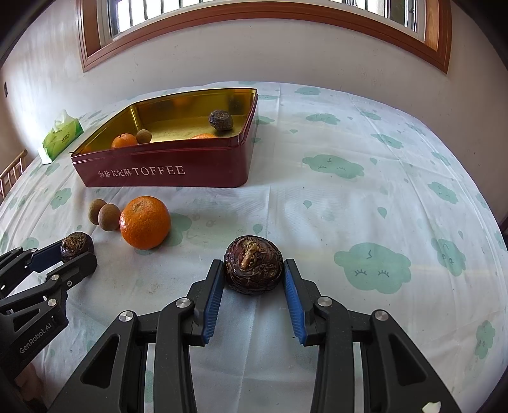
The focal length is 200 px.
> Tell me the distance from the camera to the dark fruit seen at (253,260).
0.11 m
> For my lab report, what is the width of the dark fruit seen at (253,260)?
0.03 m
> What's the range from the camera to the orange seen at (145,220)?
0.12 m
